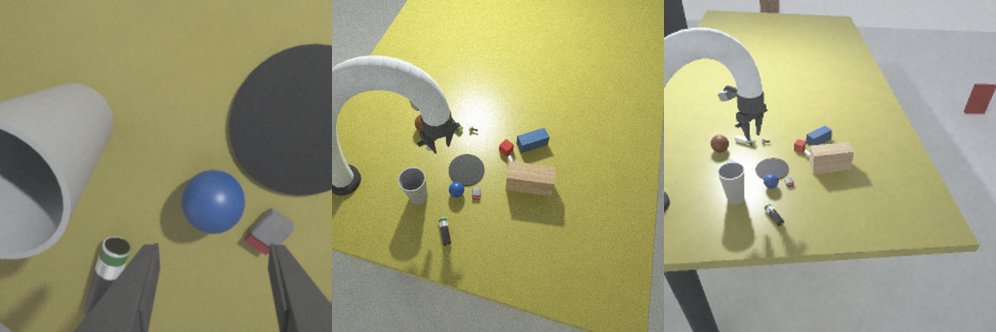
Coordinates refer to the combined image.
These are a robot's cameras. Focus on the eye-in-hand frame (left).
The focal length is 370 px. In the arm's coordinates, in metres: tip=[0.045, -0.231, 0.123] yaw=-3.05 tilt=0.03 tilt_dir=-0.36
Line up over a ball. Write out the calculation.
Ball: pixel (213, 201)
Going straight down, the gripper lands at: (220, 110)
Gap right in the image ≈ -0.003 m
Gap up in the image ≈ -0.046 m
Image right, in the arm's axes = (cos(yaw), sin(yaw)) = (cos(-3.05), sin(-3.05)) = (-0.996, -0.091)
Image up, in the arm's axes = (-sin(yaw), cos(yaw)) = (0.091, -0.996)
Move = gap right × image right + gap up × image up = -0.003 × (-0.996, -0.091) + (-0.046) × (0.091, -0.996) = (-0.001, 0.046) m
Target = tip + move = (0.045, -0.231) + (-0.001, 0.046) = (0.044, -0.185) m
Length of the move = √((-0.001)² + 0.046²) = 0.046 m
Lined up before the move (within 0.02 m)? 0.046 ≥ 0.02, so no
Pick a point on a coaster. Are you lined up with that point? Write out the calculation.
Coaster: pixel (309, 119)
Going straight down, the gripper lands at: (220, 110)
Gap right in the image ≈ 0.058 m
Gap up in the image ≈ -0.004 m
Image right, in the arm's axes = (cos(yaw), sin(yaw)) = (cos(-3.05), sin(-3.05)) = (-0.996, -0.091)
Image up, in the arm's axes = (-sin(yaw), cos(yaw)) = (0.091, -0.996)
Move = gap right × image right + gap up × image up = 0.058 × (-0.996, -0.091) + (-0.004) × (0.091, -0.996) = (-0.058, -0.001) m
Target = tip + move = (0.045, -0.231) + (-0.058, -0.001) = (-0.013, -0.232) m
Length of the move = √((-0.058)² + (-0.001)²) = 0.058 m
Lined up (within 0.02 m)? 0.058 ≥ 0.02, so no
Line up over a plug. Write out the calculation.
Plug: pixel (269, 230)
Going straight down, the gripper lands at: (220, 110)
Gap right in the image ≈ 0.036 m
Gap up in the image ≈ -0.085 m
Image right, in the arm's axes = (cos(yaw), sin(yaw)) = (cos(-3.05), sin(-3.05)) = (-0.996, -0.091)
Image up, in the arm's axes = (-sin(yaw), cos(yaw)) = (0.091, -0.996)
Move = gap right × image right + gap up × image up = 0.036 × (-0.996, -0.091) + (-0.085) × (0.091, -0.996) = (-0.044, 0.081) m
Target = tip + move = (0.045, -0.231) + (-0.044, 0.081) = (0.001, -0.150) m
Length of the move = √((-0.044)² + 0.081²) = 0.092 m
Lined up before the move (within 0.02 m)? 0.092 ≥ 0.02, so no
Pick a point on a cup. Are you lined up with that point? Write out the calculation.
Cup: pixel (24, 175)
Going straight down, the gripper lands at: (220, 110)
Gap right in the image ≈ -0.112 m
Gap up in the image ≈ -0.025 m
Image right, in the arm's axes = (cos(yaw), sin(yaw)) = (cos(-3.05), sin(-3.05)) = (-0.996, -0.091)
Image up, in the arm's axes = (-sin(yaw), cos(yaw)) = (0.091, -0.996)
Move = gap right × image right + gap up × image up = -0.112 × (-0.996, -0.091) + (-0.025) × (0.091, -0.996) = (0.109, 0.035) m
Target = tip + move = (0.045, -0.231) + (0.109, 0.035) = (0.154, -0.196) m
Length of the move = √(0.109² + 0.035²) = 0.114 m
Lined up (within 0.02 m)? 0.114 ≥ 0.02, so no
